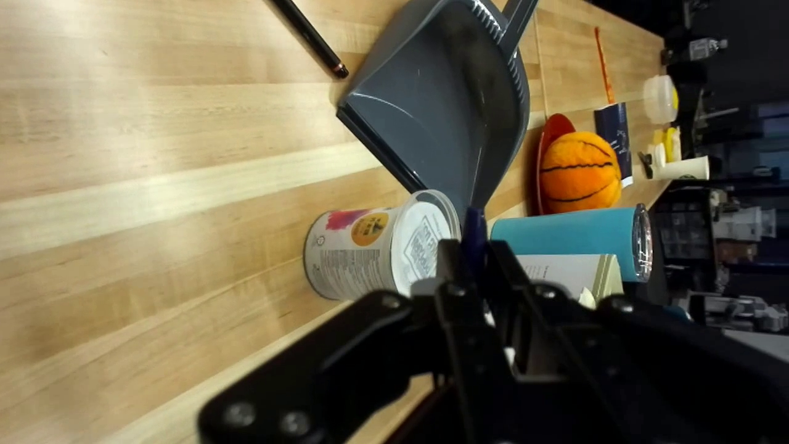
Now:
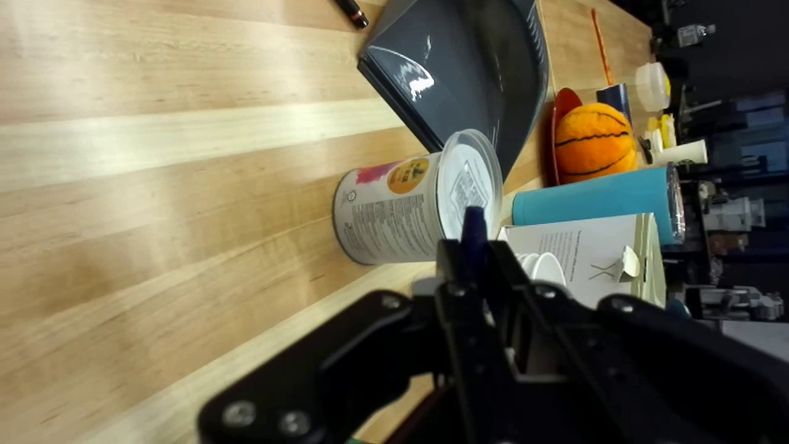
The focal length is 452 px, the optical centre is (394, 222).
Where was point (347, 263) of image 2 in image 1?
[315, 299]
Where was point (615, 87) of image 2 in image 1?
[614, 107]
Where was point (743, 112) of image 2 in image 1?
[761, 119]
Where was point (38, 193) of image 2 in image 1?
[32, 257]
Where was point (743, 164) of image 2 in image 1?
[755, 174]
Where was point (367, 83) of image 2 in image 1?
[346, 129]
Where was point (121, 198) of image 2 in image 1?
[104, 256]
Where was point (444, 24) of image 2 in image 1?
[428, 65]
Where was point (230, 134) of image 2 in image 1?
[208, 190]
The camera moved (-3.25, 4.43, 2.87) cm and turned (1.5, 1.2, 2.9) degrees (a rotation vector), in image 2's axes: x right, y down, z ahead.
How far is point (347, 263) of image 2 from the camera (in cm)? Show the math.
In image 1: (315, 299)
Lens distortion: small
Without the rotation = (315, 299) rotated by (-1.5, -1.2, -2.9) degrees = (309, 316)
Shift in y = 316 - 263 = 53 px
Pixels from centre = 316 - 222 = 94 px
Depth = (focal length * move down - pixels from centre * move ahead) / shift = (452 * 4.43 - 94 * 2.87) / 53 = (2002.36 - 269.78) / 53 = 1732.58 / 53 = 32.7 cm
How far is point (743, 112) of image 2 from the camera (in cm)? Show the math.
In image 1: (761, 119)
Lens distortion: small
Without the rotation = (761, 119) rotated by (-1.5, -1.2, -2.9) degrees = (738, 115)
Shift in x = 738 - 743 = -5 px, too small to triangulate
Depth by eye ~ 479.1 cm
